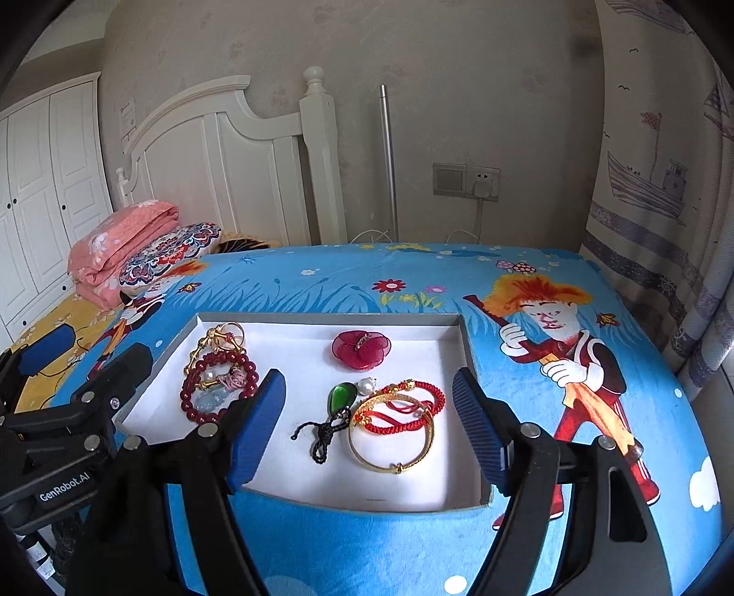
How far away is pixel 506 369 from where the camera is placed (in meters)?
0.224

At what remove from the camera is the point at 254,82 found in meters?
0.648

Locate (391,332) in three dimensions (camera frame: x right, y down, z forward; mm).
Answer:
(21, 27, 259)

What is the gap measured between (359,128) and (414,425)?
2.409ft

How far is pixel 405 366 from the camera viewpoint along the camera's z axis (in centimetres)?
23.7

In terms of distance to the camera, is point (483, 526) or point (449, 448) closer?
point (483, 526)

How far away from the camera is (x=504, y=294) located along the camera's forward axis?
1.044 feet

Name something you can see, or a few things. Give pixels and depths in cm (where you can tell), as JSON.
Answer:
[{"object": "red flower", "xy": [360, 349], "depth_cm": 23.0}, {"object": "gold bangle", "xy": [390, 440]}]

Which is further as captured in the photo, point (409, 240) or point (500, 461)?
point (409, 240)

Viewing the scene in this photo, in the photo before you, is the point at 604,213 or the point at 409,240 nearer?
the point at 604,213

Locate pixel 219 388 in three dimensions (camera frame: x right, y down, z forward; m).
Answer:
(-0.131, 0.074, 0.214)

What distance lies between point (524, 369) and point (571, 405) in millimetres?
57

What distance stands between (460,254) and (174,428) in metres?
0.431

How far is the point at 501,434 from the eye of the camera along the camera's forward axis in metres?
0.071

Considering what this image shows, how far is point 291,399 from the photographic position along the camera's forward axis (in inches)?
8.52

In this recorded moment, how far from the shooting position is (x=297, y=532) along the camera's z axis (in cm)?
12.7

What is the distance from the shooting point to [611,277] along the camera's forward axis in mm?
337

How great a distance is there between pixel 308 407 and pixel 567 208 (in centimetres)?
74.3
